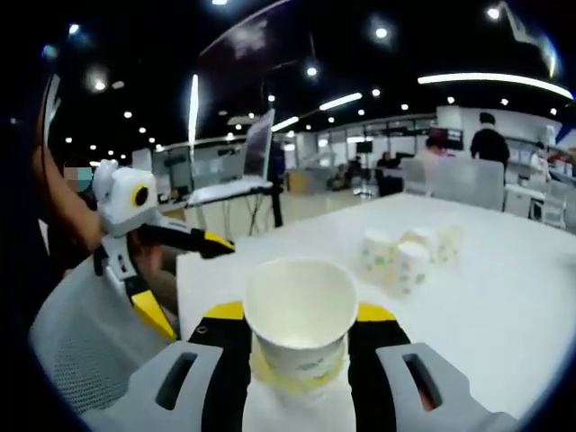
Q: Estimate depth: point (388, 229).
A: I'd say 532 millimeters.
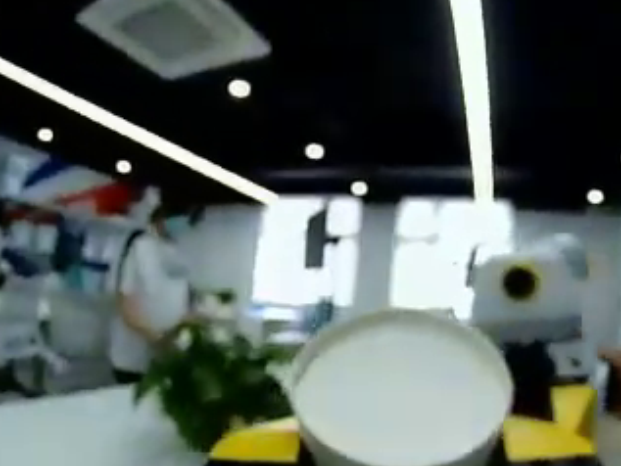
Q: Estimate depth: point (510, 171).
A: I'd say 4653 millimeters.
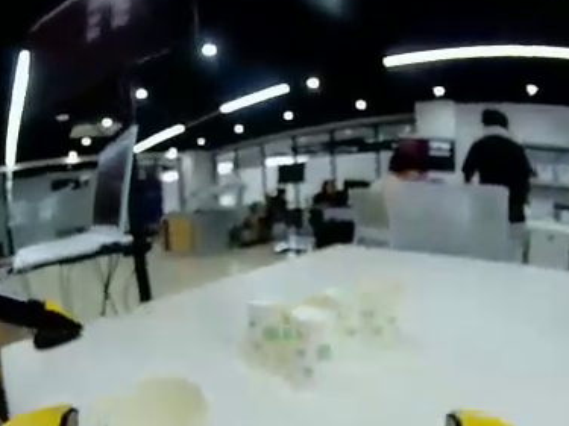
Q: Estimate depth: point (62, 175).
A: I'd say 5193 millimeters.
